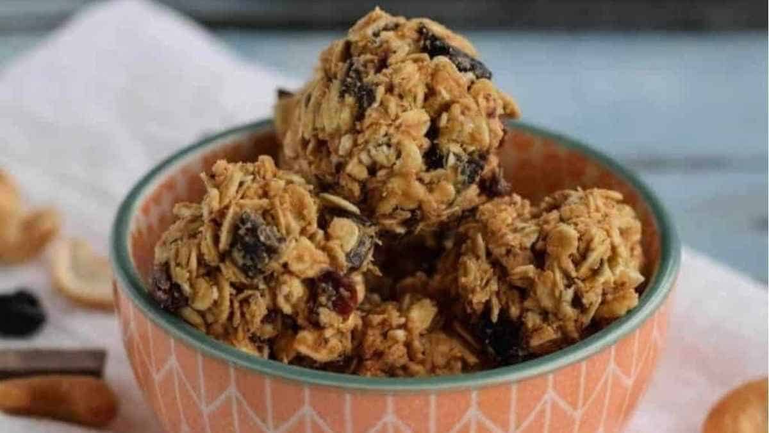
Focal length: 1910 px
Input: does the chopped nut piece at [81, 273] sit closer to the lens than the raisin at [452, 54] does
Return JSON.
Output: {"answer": false}
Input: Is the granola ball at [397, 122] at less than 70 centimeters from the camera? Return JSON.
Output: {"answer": true}
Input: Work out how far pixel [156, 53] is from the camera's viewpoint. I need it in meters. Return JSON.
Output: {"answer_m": 0.577}
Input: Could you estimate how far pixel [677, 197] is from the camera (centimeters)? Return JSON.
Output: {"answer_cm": 59.9}
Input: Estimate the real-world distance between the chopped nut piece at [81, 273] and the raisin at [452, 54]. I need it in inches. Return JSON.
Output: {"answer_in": 5.7}
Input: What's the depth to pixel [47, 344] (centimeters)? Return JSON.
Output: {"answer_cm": 45.8}
